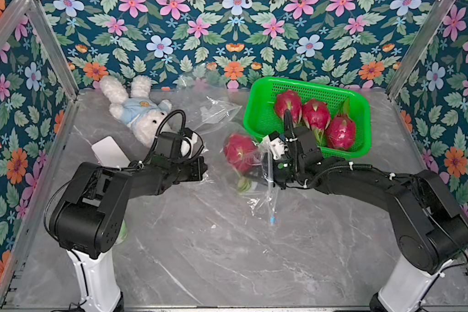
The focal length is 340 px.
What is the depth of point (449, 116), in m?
0.985
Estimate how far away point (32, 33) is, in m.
1.022
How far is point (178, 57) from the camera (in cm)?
115.3
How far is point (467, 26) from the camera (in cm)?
90.4
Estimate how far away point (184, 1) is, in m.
0.988
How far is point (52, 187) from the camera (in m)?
0.992
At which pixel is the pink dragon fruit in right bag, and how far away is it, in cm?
(316, 113), 104.5 cm
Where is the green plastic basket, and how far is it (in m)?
(260, 116), 1.140 m
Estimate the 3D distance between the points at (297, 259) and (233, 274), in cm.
16.9
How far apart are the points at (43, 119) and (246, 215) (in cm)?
72.1
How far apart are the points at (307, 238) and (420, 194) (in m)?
0.402
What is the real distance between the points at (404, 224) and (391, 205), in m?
0.031
